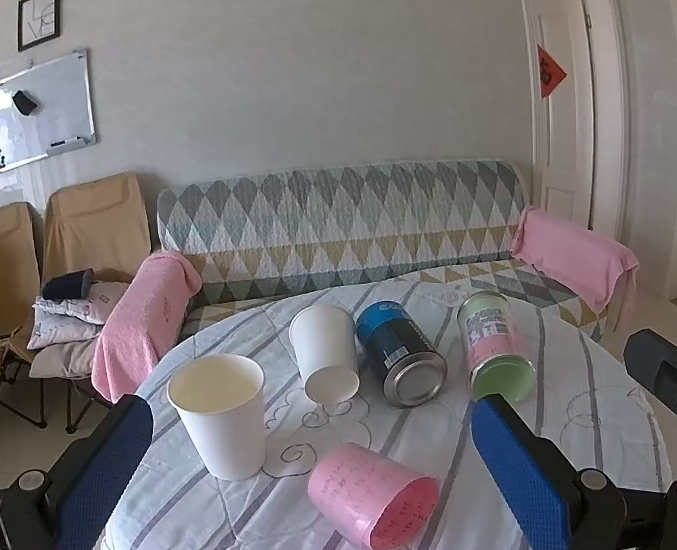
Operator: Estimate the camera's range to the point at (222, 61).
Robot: 1.33m
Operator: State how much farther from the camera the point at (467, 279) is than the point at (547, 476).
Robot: 1.37m
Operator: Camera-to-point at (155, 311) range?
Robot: 0.93m
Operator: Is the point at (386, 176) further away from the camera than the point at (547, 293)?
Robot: yes
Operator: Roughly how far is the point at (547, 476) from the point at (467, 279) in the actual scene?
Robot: 1.45m
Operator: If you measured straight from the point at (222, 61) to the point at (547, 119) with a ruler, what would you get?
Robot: 2.24m
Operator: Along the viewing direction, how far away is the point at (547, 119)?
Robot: 2.36m
